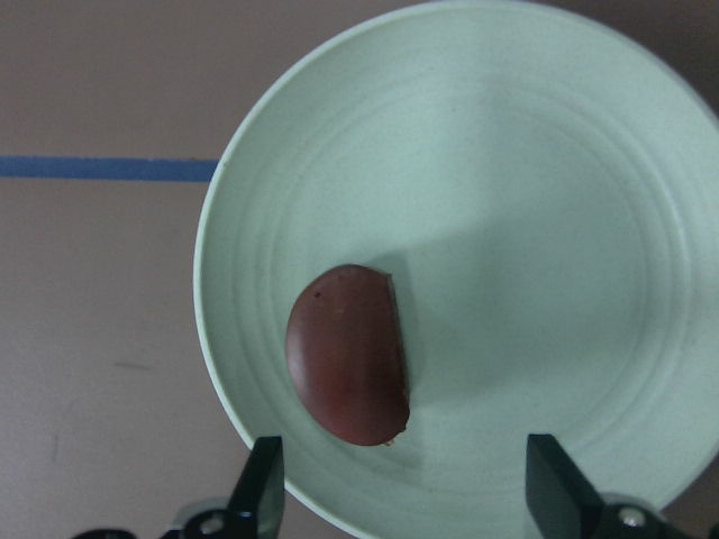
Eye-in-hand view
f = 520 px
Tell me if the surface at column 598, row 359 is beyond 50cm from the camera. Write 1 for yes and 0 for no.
0

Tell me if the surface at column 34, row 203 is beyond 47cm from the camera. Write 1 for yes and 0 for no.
0

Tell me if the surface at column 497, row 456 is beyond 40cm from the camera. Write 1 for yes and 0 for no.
0

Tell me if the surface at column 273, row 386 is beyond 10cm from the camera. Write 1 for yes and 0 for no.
1

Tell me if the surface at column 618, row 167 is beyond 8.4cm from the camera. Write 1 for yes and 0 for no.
1

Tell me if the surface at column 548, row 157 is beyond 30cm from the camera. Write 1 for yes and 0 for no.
0

